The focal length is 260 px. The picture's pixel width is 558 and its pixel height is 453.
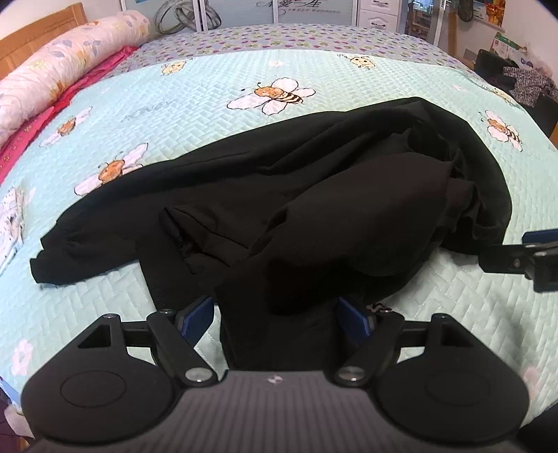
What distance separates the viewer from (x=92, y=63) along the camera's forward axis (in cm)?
72.4

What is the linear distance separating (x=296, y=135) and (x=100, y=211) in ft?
0.915

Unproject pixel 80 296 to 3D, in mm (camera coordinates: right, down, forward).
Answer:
(-216, 66, 224)

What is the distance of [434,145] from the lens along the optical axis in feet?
0.869

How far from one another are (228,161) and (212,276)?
0.516 ft

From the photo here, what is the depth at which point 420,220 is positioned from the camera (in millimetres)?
164

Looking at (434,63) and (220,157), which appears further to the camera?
(434,63)

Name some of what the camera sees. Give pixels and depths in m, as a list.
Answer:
- bee-print quilt [174,104]: 0.465 m

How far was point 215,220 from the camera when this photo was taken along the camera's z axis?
0.260 m

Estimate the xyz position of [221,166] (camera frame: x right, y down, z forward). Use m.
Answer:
(-0.066, -0.089, 0.311)

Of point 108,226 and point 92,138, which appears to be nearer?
point 108,226

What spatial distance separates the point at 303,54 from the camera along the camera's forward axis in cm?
63.8

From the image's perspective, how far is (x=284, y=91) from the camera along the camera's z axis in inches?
18.31

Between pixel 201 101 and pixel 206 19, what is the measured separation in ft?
6.469

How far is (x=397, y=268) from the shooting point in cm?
16.3

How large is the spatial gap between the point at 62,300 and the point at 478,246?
48.3 cm

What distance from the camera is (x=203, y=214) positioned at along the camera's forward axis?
0.259 metres

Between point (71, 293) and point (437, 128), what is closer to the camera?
point (71, 293)
